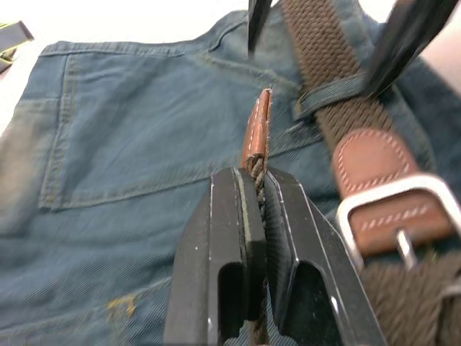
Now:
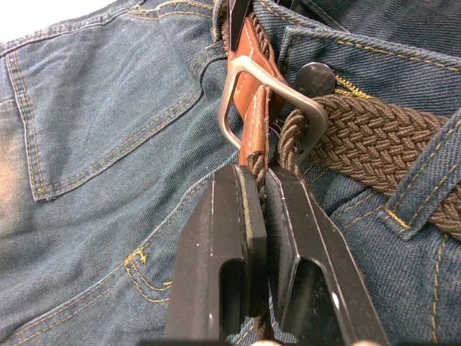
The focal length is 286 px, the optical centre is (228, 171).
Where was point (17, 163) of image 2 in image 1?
[38, 162]
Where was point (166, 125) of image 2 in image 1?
[197, 179]
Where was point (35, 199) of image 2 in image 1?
[41, 205]
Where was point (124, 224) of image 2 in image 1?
[121, 268]
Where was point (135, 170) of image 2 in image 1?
[151, 213]
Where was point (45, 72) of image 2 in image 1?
[98, 83]
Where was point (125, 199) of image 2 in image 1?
[131, 240]
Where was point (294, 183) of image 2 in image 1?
on the gripper
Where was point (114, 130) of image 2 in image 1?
[143, 163]
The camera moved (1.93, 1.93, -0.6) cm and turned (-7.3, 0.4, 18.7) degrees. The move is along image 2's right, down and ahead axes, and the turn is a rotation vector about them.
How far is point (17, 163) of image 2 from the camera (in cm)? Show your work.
Match in image 1: (38, 162)
Lens distortion: small
Without the rotation = (38, 162) rotated by (7.3, -0.4, -18.7) degrees = (37, 188)
Disparity in y = 188 - 163 = 25 px
Pixels from centre = 188 - 171 = 17 px
Depth = (focal length * move down - pixels from centre * move ahead) / disparity = (286 * 1.93 - 17 * (-0.6)) / 25 = (551.98 - (-10.2)) / 25 = 562.18 / 25 = 22.5 cm
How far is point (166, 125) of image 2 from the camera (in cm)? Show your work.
Match in image 1: (197, 179)
Lens distortion: small
Without the rotation = (197, 179) rotated by (7.3, -0.4, -18.7) degrees = (193, 153)
Disparity in y = 153 - 125 = 28 px
Pixels from centre = 153 - 171 = -18 px
Depth = (focal length * move down - pixels from centre * move ahead) / disparity = (286 * 1.93 - (-18) * (-0.6)) / 28 = (551.98 - 10.8) / 28 = 541.18 / 28 = 19.3 cm
